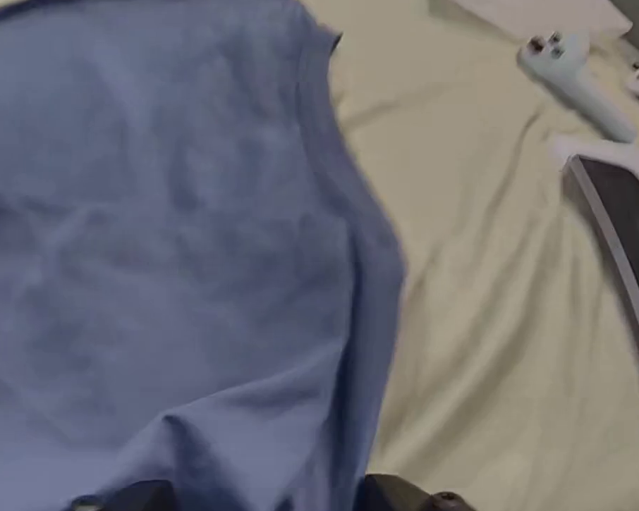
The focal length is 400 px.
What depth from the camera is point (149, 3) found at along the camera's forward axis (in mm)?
301

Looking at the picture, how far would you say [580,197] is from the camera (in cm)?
22.0

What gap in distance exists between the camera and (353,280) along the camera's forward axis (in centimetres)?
19.7

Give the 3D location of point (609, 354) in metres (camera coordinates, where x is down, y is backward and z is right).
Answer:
(0.043, -0.162, 0.144)

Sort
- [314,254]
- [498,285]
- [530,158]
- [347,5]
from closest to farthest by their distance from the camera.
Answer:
[498,285]
[314,254]
[530,158]
[347,5]

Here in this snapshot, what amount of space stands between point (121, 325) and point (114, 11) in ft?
0.961

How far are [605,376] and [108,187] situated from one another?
0.256 meters

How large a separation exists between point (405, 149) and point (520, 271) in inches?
3.46

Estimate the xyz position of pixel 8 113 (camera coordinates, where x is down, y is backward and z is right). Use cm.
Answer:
(-10.1, -19.9, -19.7)

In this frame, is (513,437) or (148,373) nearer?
(513,437)

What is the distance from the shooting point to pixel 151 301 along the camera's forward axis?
18.7 centimetres

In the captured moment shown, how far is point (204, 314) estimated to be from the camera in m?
0.189

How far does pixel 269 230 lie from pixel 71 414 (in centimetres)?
13.8

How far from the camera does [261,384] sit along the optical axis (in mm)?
163

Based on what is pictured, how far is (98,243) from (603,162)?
328 mm

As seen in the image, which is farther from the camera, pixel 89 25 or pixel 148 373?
pixel 89 25

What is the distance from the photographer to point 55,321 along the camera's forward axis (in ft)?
0.559

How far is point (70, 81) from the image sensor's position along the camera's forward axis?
22.0cm

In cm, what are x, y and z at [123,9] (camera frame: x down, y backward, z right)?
(-22.8, -29.1, -16.6)

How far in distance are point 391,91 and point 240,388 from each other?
0.665 feet

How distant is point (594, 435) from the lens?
138 millimetres

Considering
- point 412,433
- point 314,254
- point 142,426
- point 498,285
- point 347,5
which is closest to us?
point 412,433

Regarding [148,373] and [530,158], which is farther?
[530,158]
